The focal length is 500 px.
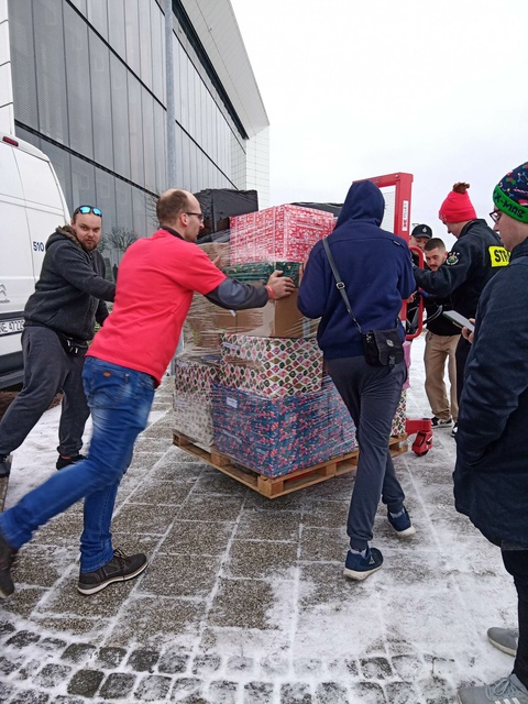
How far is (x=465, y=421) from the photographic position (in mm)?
1754

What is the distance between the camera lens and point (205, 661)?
220 cm

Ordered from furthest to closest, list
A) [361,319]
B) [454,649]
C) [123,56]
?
[123,56]
[361,319]
[454,649]

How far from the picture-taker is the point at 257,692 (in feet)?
6.62

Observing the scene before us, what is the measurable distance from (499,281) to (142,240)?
180 centimetres

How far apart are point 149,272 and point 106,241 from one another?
1039 centimetres

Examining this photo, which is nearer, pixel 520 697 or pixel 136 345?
pixel 520 697

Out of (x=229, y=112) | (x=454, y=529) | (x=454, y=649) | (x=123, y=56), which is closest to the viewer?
(x=454, y=649)

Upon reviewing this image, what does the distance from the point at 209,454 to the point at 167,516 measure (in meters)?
0.68

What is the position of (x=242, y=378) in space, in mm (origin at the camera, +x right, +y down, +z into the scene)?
(-157, 197, 3625)

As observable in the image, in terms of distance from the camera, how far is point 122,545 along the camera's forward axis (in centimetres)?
321

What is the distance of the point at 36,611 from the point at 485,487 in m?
2.28

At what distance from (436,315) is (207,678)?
4156 mm

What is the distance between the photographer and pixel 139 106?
49.1 feet

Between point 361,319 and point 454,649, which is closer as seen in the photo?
point 454,649

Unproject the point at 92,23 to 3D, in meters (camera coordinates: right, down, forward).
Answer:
(-4.04, -7.75, 11.72)

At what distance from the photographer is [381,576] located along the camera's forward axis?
2828mm

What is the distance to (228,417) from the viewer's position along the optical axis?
3.77 metres

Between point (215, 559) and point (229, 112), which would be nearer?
point (215, 559)

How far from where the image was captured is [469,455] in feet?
5.88

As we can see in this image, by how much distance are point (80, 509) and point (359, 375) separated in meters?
2.34

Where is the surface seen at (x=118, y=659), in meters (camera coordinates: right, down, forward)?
(-0.65, 1.37, 2.21)

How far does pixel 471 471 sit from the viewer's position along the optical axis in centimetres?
185
